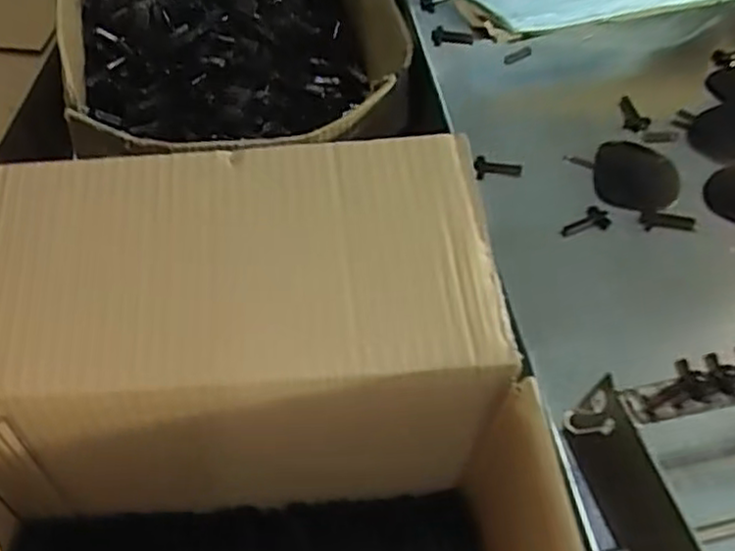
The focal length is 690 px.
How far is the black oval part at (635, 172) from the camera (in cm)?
42.3
